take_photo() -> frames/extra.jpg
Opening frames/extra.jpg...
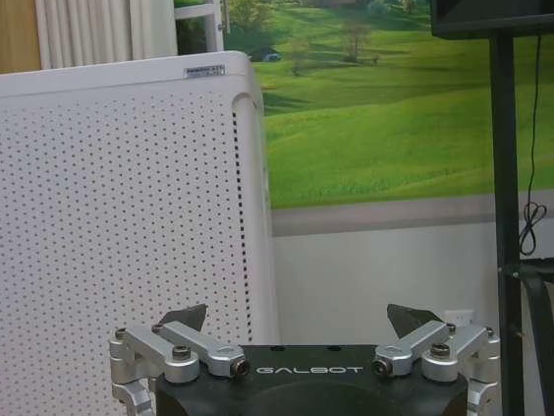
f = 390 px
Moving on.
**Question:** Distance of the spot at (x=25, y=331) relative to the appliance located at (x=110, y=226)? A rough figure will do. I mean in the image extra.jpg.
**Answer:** 0.25 meters.

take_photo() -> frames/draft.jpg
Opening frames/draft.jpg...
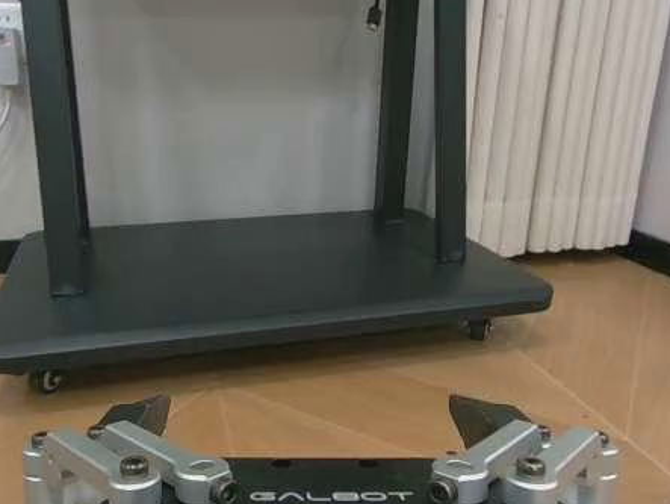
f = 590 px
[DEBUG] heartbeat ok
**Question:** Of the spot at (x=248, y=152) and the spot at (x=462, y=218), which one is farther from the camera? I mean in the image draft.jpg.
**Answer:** The spot at (x=248, y=152).

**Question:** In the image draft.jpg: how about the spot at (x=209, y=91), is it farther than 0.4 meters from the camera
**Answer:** Yes.

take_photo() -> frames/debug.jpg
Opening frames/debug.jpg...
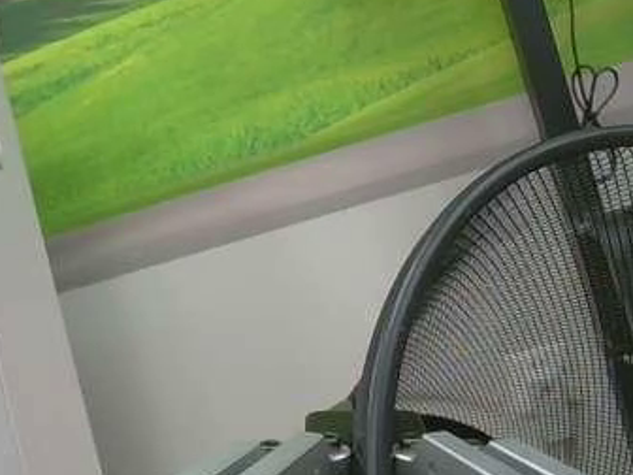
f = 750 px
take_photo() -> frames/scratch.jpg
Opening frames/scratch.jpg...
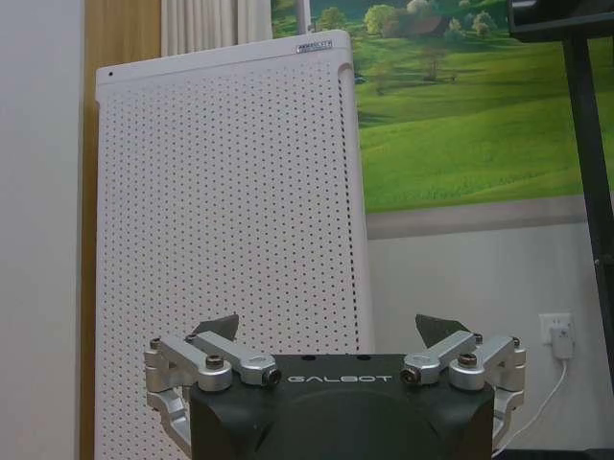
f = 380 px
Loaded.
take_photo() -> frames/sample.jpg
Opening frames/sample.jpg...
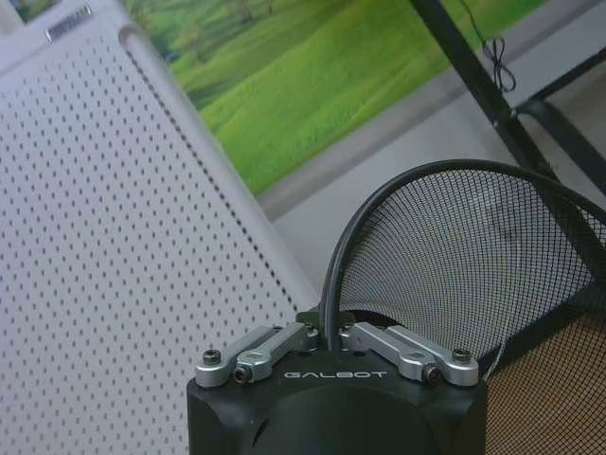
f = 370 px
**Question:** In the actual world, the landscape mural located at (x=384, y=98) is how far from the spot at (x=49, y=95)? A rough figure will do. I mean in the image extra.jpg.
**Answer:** 0.84 meters.

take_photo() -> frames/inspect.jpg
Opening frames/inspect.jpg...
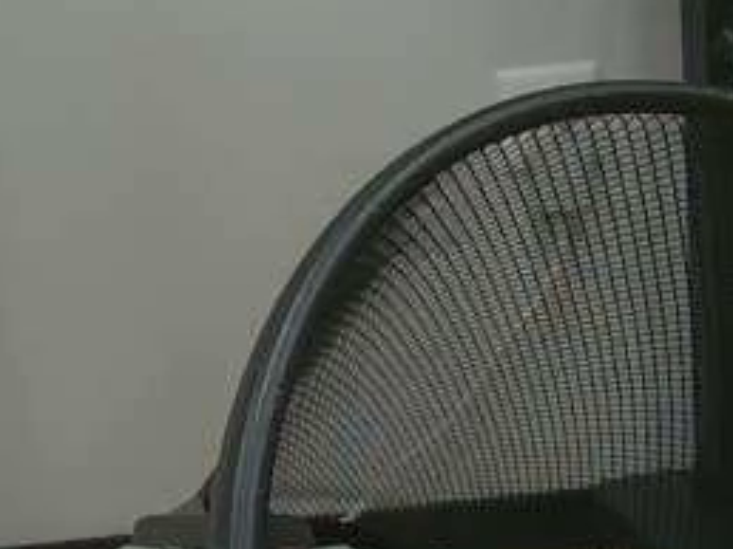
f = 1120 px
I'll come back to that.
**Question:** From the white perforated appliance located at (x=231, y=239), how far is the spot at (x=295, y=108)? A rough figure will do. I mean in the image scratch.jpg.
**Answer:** 0.28 meters.

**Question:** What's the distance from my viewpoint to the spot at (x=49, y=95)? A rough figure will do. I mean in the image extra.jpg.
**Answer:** 0.64 meters.

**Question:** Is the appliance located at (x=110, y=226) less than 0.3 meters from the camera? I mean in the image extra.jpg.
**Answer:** No.

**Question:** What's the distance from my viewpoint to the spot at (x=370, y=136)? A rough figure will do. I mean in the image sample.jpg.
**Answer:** 1.00 meters.

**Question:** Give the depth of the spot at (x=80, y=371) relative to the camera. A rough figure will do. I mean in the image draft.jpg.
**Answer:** 0.70 meters.

